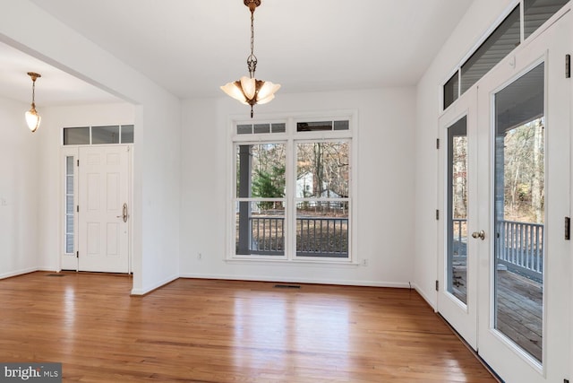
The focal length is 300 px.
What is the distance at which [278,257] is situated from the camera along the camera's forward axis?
15.7 feet

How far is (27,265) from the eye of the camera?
5.24 meters

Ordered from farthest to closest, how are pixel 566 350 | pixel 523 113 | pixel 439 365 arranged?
pixel 439 365
pixel 523 113
pixel 566 350

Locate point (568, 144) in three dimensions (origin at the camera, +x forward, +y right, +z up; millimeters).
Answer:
(1512, 1405, 232)

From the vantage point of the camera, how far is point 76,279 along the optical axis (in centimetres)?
486

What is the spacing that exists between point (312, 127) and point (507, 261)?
3.26 m

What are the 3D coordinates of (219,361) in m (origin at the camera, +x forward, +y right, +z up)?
(2.38, -0.52, -1.33)

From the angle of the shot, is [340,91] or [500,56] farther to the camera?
[340,91]

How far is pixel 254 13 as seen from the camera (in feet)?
8.90

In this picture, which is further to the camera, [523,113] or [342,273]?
[342,273]

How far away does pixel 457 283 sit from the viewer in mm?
2953

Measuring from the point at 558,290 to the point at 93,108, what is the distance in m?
6.40

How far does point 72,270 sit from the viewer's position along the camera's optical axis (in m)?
5.35

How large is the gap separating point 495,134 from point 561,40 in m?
0.75

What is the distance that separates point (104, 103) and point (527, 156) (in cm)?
590

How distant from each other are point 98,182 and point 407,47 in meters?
5.21

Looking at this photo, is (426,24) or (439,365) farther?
(426,24)

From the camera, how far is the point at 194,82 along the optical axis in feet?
14.2

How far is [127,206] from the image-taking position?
5156 mm

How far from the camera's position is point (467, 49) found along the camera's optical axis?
2674 millimetres

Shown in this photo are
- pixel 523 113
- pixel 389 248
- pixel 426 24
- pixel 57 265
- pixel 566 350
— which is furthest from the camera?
pixel 57 265

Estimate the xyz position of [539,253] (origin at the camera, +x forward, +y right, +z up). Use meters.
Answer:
(1.73, 1.44, -0.35)

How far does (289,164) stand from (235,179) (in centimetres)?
93
